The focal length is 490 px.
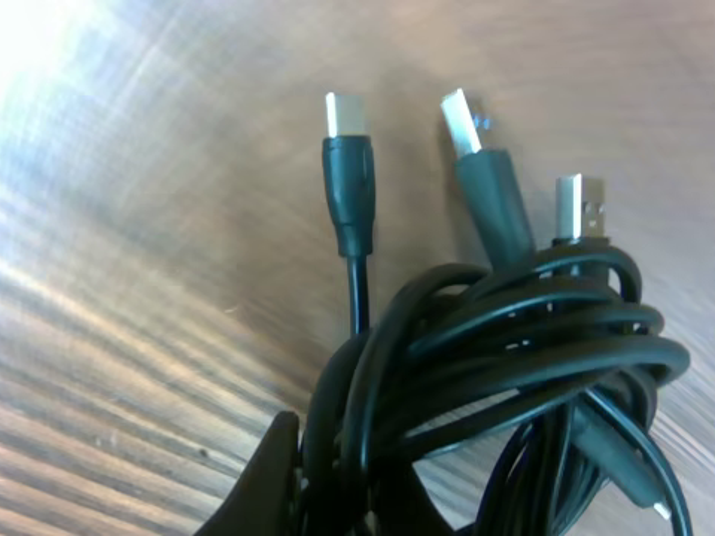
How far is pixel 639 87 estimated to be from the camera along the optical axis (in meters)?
0.124

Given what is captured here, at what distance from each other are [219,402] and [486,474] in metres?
0.084

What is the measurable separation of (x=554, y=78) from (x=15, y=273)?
0.128m

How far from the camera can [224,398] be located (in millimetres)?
116

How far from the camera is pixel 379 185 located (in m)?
0.112

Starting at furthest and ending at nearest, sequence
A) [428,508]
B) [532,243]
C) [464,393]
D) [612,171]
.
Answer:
[612,171] > [532,243] > [464,393] > [428,508]

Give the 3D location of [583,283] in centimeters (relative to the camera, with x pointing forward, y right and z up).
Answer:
(9.4, 4.3, -0.3)

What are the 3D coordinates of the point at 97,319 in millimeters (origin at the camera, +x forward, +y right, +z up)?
(102, -57, -11)

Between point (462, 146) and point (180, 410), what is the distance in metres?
0.090

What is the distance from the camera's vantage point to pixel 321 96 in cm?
10.2

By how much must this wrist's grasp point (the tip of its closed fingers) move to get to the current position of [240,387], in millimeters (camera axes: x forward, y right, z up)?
(21, -23, 5)

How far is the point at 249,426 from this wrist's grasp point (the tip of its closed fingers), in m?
0.034

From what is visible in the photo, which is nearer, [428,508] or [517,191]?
[428,508]

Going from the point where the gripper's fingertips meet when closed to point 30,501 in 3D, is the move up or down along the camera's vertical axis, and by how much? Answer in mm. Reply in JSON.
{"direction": "down", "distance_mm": 21}

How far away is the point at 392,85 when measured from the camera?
0.106 meters

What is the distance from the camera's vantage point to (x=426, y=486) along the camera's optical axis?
0.142 meters

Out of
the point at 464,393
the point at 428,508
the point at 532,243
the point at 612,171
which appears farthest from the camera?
the point at 612,171

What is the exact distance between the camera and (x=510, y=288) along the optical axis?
0.095m

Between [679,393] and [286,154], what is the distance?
148 mm

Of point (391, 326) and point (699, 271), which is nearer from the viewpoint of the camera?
point (391, 326)

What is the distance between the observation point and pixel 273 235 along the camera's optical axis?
0.355 ft

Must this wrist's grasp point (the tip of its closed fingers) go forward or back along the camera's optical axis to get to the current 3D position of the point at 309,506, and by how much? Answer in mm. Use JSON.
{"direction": "back", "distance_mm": 19}

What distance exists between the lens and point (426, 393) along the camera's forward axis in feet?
0.276

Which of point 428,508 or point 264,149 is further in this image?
point 264,149

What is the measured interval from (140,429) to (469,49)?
4.58 inches

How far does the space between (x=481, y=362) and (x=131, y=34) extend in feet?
0.292

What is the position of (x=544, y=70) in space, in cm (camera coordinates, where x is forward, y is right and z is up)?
(11.5, 4.4, 4.6)
